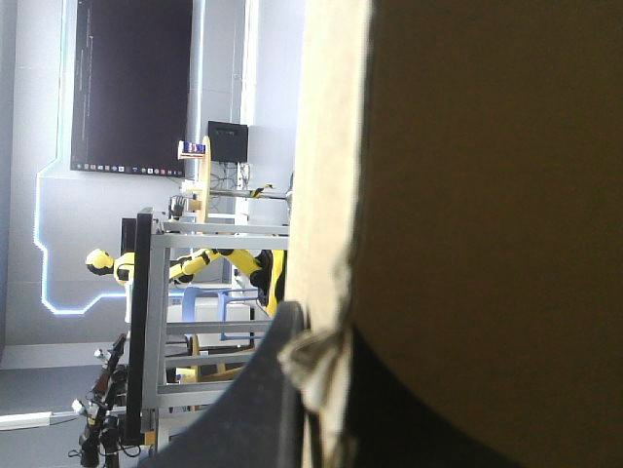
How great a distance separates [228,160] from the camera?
228.08 inches

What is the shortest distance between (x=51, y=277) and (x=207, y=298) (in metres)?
1.837

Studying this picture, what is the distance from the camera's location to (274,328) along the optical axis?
10.0 centimetres

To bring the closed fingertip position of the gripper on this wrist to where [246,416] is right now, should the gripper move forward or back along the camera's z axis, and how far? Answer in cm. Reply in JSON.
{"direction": "back", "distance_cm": 4.9}

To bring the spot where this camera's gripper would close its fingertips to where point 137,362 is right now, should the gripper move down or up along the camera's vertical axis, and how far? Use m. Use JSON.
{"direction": "down", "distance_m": 0.594}

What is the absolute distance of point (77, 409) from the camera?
211.0 cm

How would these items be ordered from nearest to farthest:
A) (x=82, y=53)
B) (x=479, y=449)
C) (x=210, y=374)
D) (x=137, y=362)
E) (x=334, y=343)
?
(x=479, y=449)
(x=334, y=343)
(x=137, y=362)
(x=210, y=374)
(x=82, y=53)

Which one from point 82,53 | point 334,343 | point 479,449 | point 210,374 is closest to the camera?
point 479,449

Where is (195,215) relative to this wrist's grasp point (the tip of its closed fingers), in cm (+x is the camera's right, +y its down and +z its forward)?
(-125.8, 3.5, 524.2)

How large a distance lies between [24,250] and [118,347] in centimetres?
312.1

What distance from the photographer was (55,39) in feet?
17.426

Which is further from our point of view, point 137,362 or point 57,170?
point 57,170

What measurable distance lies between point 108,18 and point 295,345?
6.093 meters

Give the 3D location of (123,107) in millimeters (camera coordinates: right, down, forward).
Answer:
(-2078, -1151, 5450)

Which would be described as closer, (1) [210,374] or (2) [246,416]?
(2) [246,416]

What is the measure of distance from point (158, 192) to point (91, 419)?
3.797 metres

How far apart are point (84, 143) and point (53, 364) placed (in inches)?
98.58

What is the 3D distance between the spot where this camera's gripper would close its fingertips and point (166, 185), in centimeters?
577.2

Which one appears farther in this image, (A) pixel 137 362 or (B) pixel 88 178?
(B) pixel 88 178

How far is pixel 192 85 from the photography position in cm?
556.8

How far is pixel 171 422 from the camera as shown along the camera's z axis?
2050mm

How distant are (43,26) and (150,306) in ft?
15.075

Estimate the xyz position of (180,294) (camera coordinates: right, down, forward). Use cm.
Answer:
(-136.9, 91.3, 518.6)

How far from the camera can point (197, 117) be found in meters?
5.611

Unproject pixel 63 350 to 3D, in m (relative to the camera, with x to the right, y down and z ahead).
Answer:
(-2.758, 1.588, 5.495)

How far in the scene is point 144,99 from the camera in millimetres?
5484

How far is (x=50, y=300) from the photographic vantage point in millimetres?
5504
